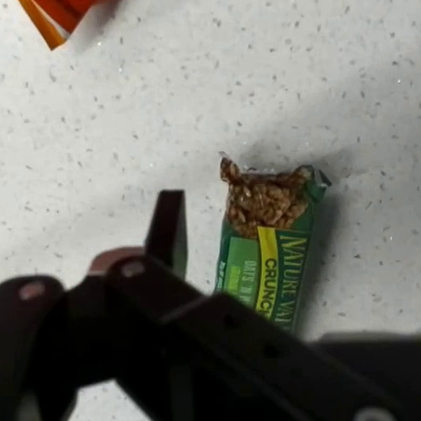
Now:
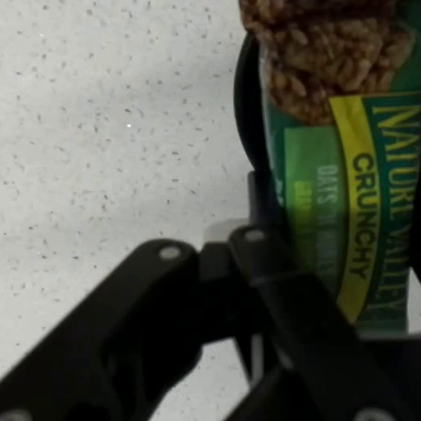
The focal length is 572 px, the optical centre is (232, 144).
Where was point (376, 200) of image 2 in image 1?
moved
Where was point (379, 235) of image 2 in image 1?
moved
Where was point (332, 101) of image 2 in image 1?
moved
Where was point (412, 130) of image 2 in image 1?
moved
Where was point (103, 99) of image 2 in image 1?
[366, 57]
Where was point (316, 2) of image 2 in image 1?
moved
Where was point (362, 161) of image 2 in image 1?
moved
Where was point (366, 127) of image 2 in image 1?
moved
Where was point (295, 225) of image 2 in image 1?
moved
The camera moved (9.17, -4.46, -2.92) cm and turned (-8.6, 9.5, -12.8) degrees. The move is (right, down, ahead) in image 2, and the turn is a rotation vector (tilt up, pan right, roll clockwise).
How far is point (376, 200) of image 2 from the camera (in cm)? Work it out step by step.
Match in image 1: it moved, so can't triangulate
Depth ≈ 14.3 cm
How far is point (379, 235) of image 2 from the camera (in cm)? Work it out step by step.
Match in image 1: it moved, so can't triangulate
Depth ≈ 14.6 cm
